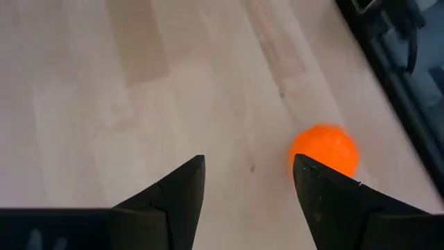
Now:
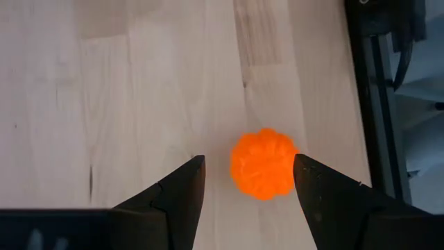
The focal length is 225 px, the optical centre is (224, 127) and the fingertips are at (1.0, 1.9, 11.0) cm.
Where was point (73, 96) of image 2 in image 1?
[130, 134]
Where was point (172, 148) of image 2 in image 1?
[232, 163]
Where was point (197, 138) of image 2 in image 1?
[252, 150]
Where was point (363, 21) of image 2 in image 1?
[366, 26]
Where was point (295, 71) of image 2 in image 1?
[322, 76]
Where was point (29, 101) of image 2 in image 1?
[92, 145]
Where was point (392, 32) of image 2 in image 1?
[394, 27]
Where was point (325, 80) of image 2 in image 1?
[349, 78]
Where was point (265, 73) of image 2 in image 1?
[297, 82]
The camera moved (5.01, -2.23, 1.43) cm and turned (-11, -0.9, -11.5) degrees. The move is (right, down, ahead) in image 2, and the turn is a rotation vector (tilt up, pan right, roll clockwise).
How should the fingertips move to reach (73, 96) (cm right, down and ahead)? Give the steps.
Match in image 1: (130, 134)
Lens distortion: small
With the camera's turn undone = (130, 134) rotated by (11, 0.9, 11.5) degrees = (137, 72)
Shift in x = 137 - 73 = 64 px
Pixels from centre = 137 - 224 = -87 px
Depth = (focal length × move right - pixels from centre × move ahead) / shift = (225 × 5.01 - (-87) × 1.43) / 64 = (1127.25 - (-124.41)) / 64 = 1251.66 / 64 = 19.6 cm
Right of the camera = (x - centre x) × depth / focal length = (73 - 224) × 19.6 / 225 = -13.2 cm
Down from the camera = (y - centre y) × depth / focal length = (96 - 127) × 19.6 / 225 = -2.7 cm
From the fingertips = (right, down, depth) - fingertips = (-13.2, -2.7, 19.6) - (1.0, 1.9, 11.0) = (-14.2, -4.6, 8.6) cm
Is that point where the fingertips would close? no
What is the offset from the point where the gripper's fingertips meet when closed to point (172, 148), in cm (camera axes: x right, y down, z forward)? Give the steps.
Match in image 1: (232, 163)
Lens distortion: small
With the camera's turn undone = (232, 163) rotated by (11, 0.9, 11.5) degrees = (232, 121)
Shift in x = 232 - 172 = 60 px
Pixels from centre = 232 - 224 = 8 px
Depth = (focal length × move right - pixels from centre × move ahead) / shift = (225 × 5.01 - 8 × 1.43) / 60 = (1127.25 - 11.44) / 60 = 1115.81 / 60 = 18.6 cm
Right of the camera = (x - centre x) × depth / focal length = (172 - 224) × 18.6 / 225 = -4.3 cm
Down from the camera = (y - centre y) × depth / focal length = (148 - 127) × 18.6 / 225 = 1.7 cm
From the fingertips = (right, down, depth) - fingertips = (-4.3, 1.7, 18.6) - (1.0, 1.9, 11.0) = (-5.3, -0.2, 7.6) cm
Is that point where the fingertips would close? no
